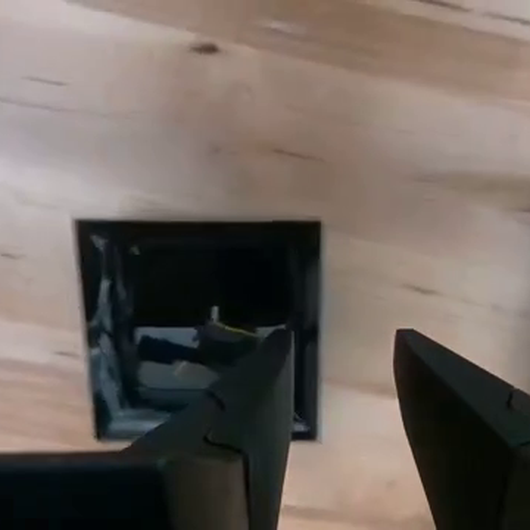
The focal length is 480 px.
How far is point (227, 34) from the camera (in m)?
0.126
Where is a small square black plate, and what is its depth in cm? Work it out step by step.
Pixel: (193, 284)
Edges: (87, 329), (318, 329)
Apparent size = 318 - 87 = 231 px
Physical size ≈ 6.9 cm
Depth = focal length × physical size / apparent size = 480 × 6.9 / 231 = 14.3 cm
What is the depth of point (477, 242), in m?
0.140
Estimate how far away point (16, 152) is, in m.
0.130
